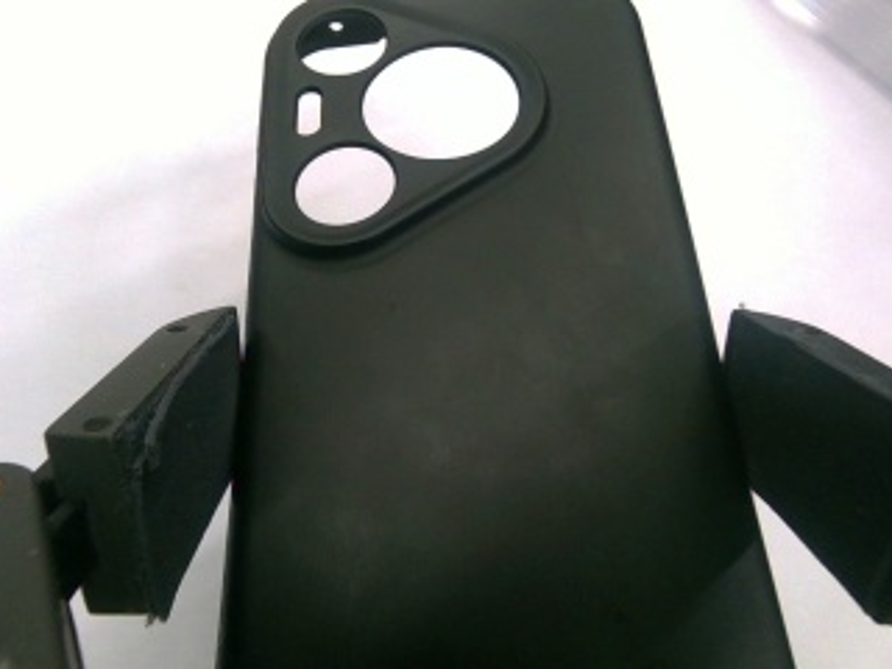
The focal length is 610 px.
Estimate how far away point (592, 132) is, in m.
0.106
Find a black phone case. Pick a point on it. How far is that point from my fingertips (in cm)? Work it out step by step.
Where the fingertips would meet: at (472, 345), depth: about 11.2 cm
Black phone case: at (494, 517), depth: about 8.5 cm
Forward = object depth - fingertip depth = 8.5 - 11.2 = -2.7 cm
Right of the fingertips: about 0.1 cm
Down from the fingertips: about 2.4 cm
Distance = sqrt(forward^2 + right^2 + down^2) = sqrt((-2.7)^2 + 0.1^2 + 2.4^2) = 3.6 cm
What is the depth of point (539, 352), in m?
0.093
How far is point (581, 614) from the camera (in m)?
0.079
